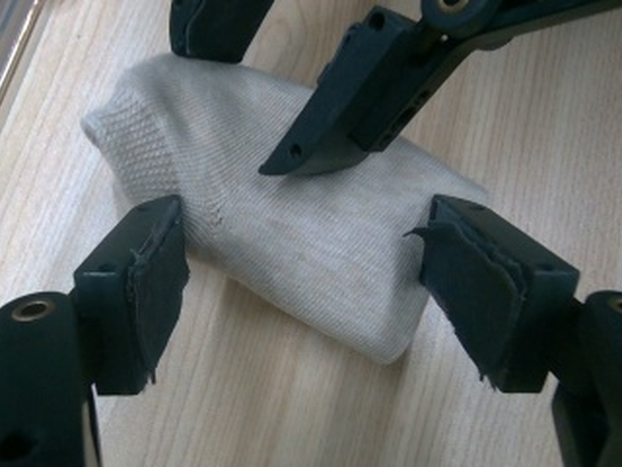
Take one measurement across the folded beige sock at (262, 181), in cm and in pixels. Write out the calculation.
Real size ≈ 7.5 cm
Edge pixels: (111, 99), (418, 266)
Apparent size = √((418 − 111)² + (266 − 99)²) = 349 px
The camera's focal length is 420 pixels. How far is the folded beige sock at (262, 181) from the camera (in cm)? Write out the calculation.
Depth = focal length × real size ÷ apparent size = 420 × 7.5 ÷ 349 = 9.0 cm
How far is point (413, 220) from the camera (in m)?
0.094
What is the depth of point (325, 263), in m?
0.098
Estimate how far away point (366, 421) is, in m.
0.112
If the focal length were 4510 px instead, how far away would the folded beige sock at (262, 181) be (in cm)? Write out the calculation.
Depth = focal length × real size ÷ apparent size = 4510 × 7.5 ÷ 349 = 96.9 cm
